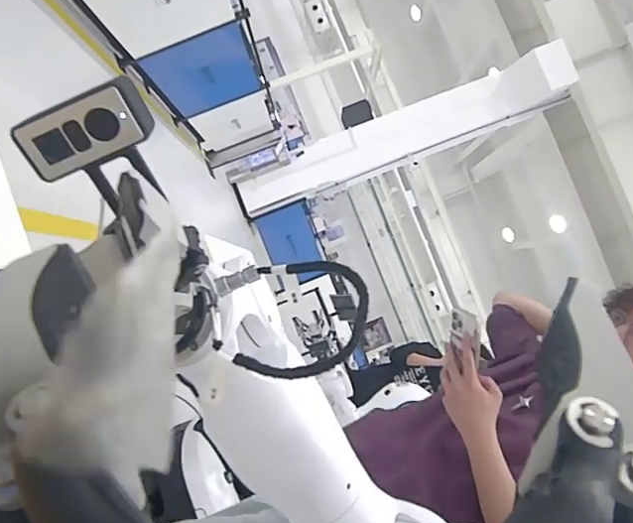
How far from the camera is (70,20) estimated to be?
2.979m

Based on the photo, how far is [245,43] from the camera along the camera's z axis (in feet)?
14.146

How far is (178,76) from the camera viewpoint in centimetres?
444.8

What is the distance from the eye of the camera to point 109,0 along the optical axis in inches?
123.16

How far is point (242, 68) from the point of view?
4771mm

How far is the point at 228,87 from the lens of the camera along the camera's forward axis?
16.679ft

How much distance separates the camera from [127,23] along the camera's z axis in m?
3.425

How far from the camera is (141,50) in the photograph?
3.804 meters
